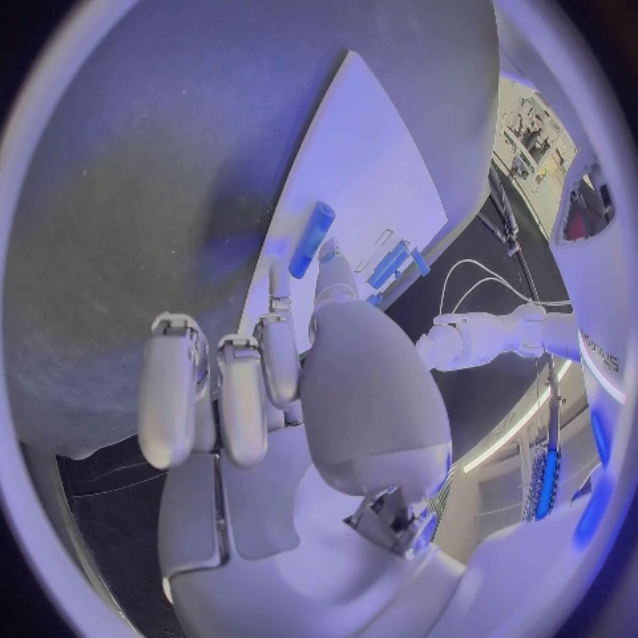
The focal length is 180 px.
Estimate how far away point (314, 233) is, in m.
0.112
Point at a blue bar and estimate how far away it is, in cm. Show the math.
Location: (322, 218)
Opposite edges: (292, 276), (327, 206)
Span in pixels = √((327 - 292)² + (276 - 206)²) = 78 px
True span ≈ 5.0 cm
Depth = focal length · true span / span in pixels = 180 · 5.0 / 78 = 11.5 cm
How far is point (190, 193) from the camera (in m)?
0.064
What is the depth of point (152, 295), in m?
0.088
